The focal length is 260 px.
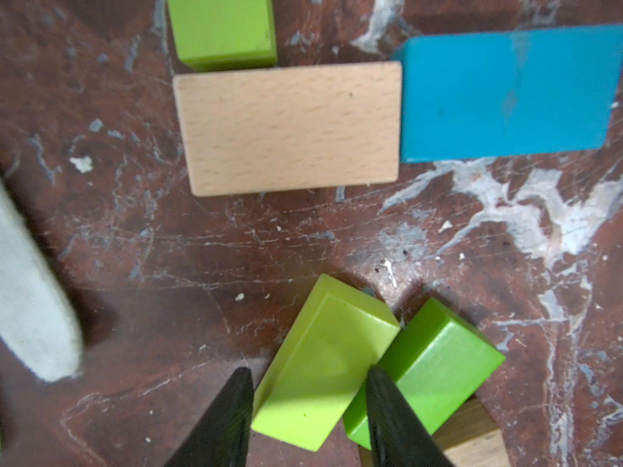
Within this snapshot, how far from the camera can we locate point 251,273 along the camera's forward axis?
9.7 centimetres

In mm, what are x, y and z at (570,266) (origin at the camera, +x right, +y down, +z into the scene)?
(102, 12, 104)

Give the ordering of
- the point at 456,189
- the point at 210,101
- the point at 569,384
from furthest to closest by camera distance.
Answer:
the point at 569,384 > the point at 456,189 > the point at 210,101

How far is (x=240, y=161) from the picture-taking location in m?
0.072

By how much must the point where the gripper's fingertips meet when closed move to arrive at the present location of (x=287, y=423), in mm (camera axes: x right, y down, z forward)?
(-8, 17, 3)

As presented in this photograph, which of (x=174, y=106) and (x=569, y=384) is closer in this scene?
(x=174, y=106)

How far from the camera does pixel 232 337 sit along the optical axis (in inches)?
4.10

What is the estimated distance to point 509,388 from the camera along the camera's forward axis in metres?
0.120

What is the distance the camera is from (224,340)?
0.342 feet

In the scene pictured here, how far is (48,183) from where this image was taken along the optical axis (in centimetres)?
8.4

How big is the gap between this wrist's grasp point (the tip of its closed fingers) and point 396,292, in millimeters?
45

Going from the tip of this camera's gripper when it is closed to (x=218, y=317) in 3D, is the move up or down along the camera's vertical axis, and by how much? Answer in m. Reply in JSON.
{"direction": "up", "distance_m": 0.020}

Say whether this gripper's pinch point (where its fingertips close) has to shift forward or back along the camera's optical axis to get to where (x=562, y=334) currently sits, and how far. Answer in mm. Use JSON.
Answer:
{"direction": "forward", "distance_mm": 18}

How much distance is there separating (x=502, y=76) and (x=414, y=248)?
54mm

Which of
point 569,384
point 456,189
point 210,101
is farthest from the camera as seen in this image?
point 569,384

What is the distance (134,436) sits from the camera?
115mm

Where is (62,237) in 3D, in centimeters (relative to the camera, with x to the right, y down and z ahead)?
(-8.6, 0.1, 8.9)

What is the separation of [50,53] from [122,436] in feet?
0.455

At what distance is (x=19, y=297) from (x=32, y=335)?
0.046 ft

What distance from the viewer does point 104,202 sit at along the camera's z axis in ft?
0.285

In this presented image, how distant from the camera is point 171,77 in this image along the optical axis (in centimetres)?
7.8

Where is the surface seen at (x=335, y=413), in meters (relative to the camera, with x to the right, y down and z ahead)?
(0.009, 0.063, 0.098)

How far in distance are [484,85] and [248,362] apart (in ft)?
0.393

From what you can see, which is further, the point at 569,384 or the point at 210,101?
the point at 569,384

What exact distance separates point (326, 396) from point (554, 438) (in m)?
0.126

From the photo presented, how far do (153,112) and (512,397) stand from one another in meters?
0.182

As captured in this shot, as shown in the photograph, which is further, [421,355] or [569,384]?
[569,384]
